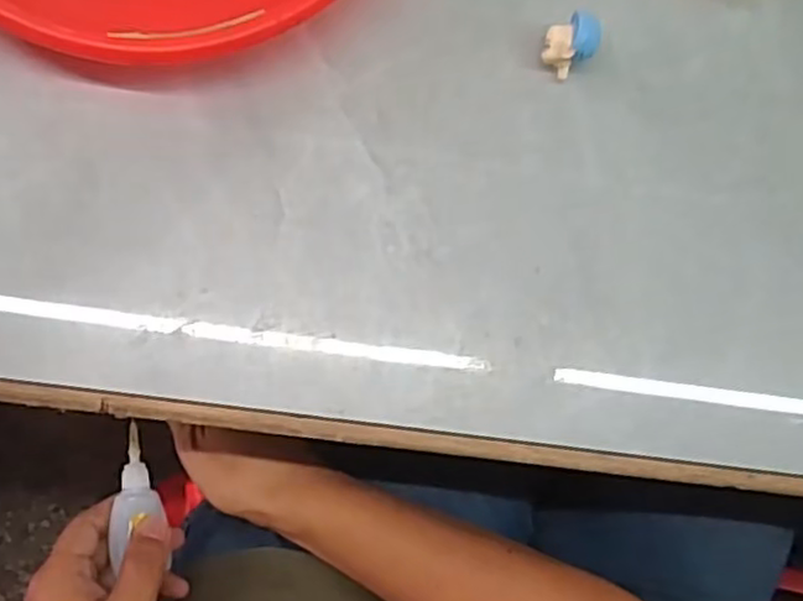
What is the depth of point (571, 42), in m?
0.376
